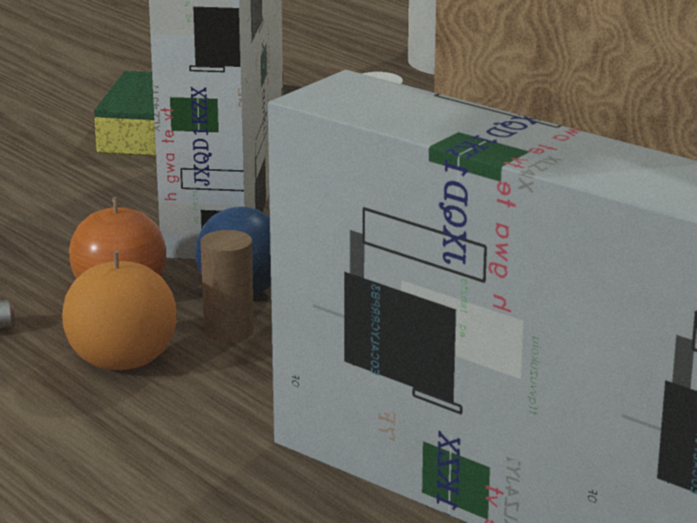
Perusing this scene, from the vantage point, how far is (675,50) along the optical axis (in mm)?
911

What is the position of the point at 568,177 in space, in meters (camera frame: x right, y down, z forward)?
(0.098, -0.038, 0.822)

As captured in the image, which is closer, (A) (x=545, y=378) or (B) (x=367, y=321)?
(A) (x=545, y=378)

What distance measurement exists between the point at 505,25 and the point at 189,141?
26.6 cm

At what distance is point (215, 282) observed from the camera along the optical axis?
1.086 meters

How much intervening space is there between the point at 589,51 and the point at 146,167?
0.486 meters

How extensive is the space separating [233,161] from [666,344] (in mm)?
435

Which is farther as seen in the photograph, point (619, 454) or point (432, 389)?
point (432, 389)

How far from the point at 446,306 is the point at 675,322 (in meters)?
0.125

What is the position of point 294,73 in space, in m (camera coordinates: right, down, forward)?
(-0.046, -0.158, 1.541)

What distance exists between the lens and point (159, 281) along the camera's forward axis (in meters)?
1.057

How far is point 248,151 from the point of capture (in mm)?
1196

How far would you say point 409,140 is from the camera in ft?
2.831

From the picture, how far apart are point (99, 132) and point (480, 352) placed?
0.566 m

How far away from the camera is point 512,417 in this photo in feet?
2.887

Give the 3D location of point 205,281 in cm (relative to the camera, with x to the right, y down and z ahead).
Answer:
(-8.5, 1.2, 109.1)

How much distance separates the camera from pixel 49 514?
0.930 m

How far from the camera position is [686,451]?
2.697 feet

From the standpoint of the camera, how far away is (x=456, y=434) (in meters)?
0.907

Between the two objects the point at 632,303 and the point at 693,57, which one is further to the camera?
the point at 693,57

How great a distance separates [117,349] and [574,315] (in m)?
0.311
